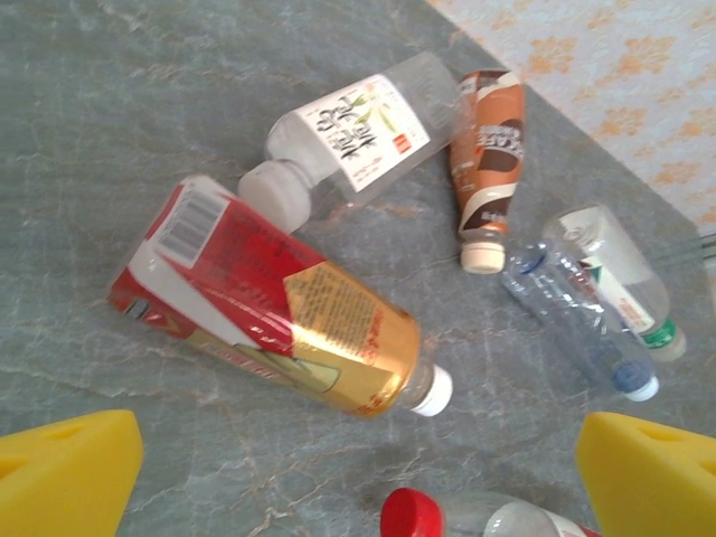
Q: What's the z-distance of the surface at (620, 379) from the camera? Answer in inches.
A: 15.2 inches
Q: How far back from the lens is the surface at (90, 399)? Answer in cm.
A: 19.4 centimeters
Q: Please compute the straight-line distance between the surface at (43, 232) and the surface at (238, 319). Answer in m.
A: 0.106 meters
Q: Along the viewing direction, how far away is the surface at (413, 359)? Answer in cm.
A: 22.0 centimeters
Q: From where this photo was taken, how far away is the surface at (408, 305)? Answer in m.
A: 0.313 meters
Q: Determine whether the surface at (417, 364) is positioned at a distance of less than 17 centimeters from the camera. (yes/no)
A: no
